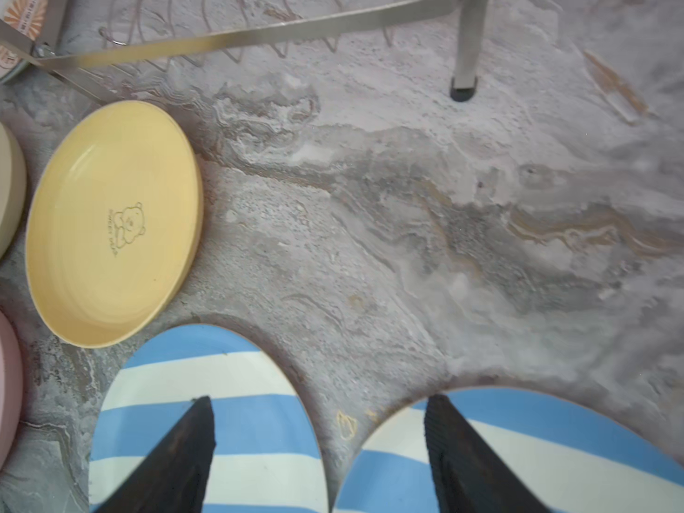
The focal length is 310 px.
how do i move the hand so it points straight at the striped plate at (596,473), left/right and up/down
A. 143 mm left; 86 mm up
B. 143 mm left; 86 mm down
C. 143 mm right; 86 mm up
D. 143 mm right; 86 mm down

D

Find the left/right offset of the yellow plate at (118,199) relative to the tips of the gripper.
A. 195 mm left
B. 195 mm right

A

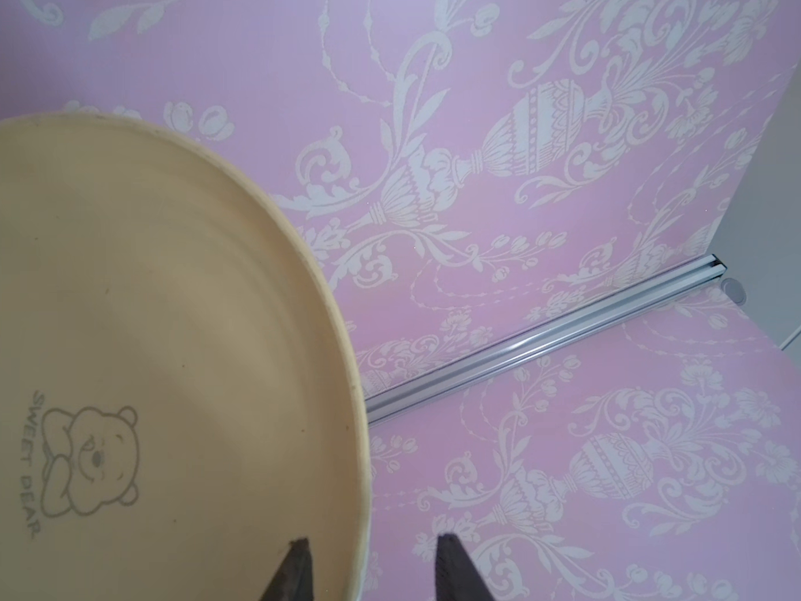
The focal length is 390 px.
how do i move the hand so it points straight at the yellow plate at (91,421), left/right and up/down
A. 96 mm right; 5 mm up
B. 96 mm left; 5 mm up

B

